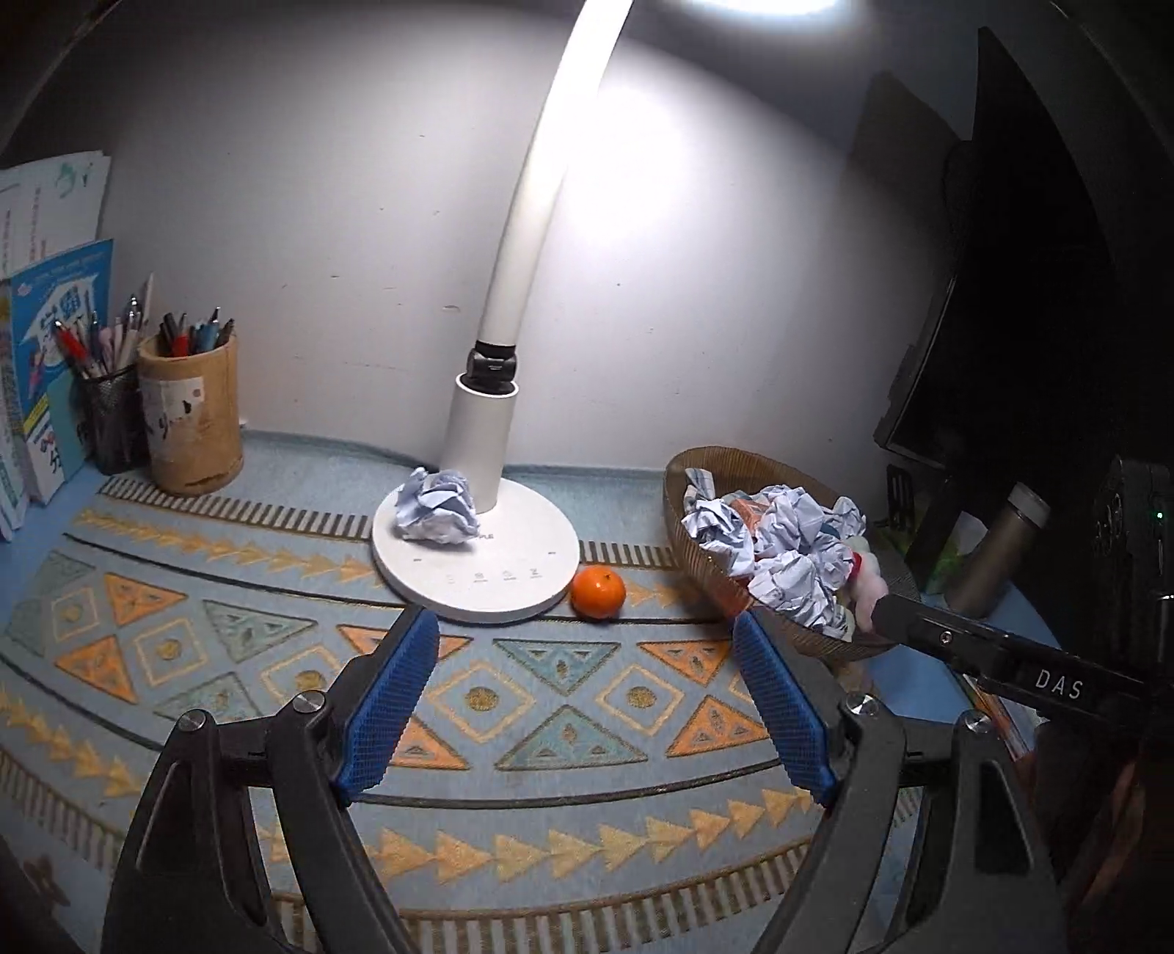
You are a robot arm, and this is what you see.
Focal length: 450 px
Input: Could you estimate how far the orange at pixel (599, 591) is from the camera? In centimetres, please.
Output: Around 29.8 centimetres.
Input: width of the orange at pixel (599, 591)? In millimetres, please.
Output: Around 39 millimetres.
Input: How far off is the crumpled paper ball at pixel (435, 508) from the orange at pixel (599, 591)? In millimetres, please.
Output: Around 121 millimetres.
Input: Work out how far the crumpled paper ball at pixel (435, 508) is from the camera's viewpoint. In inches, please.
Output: Around 11.1 inches.
